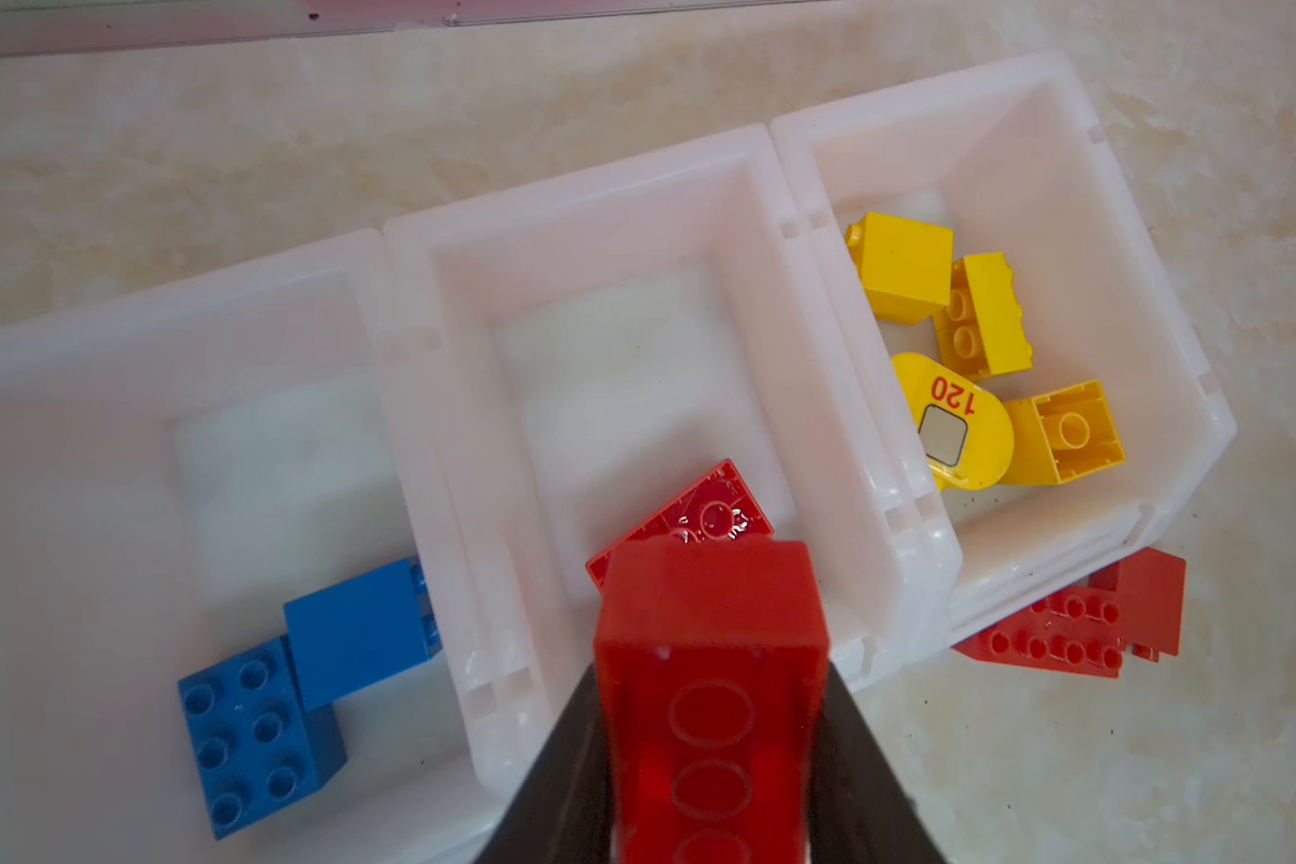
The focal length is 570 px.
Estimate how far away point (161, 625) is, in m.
0.182
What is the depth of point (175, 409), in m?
0.200
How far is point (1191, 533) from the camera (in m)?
0.259
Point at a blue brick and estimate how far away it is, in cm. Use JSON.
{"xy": [267, 747], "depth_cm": 18.0}
